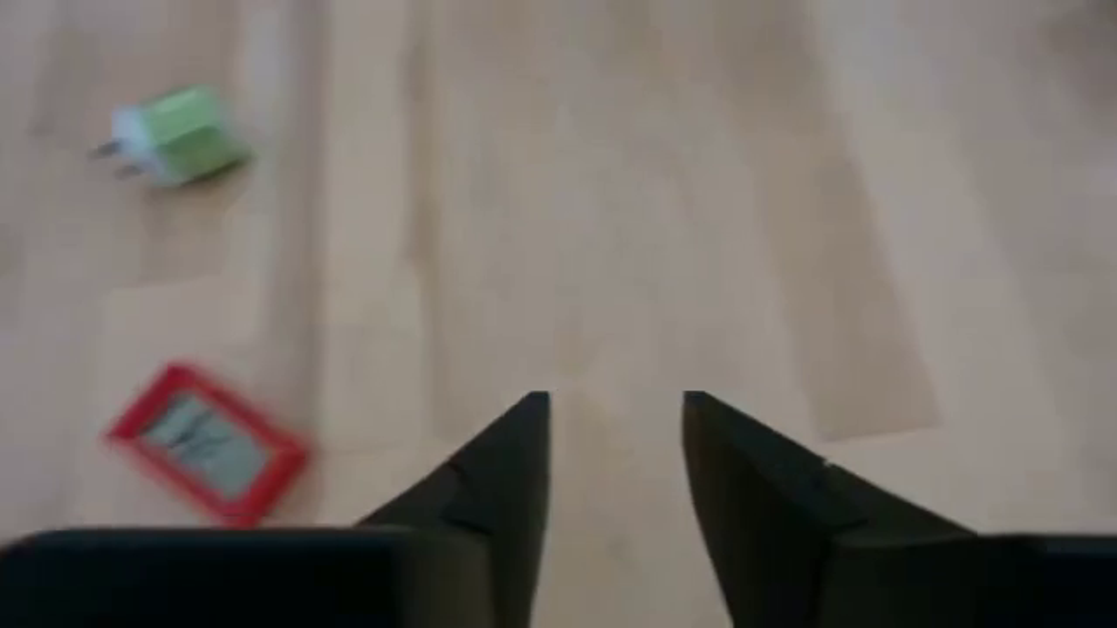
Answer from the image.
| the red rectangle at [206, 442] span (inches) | 2.5 |
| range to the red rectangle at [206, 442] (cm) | 20.2 |
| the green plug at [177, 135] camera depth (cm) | 22.9 |
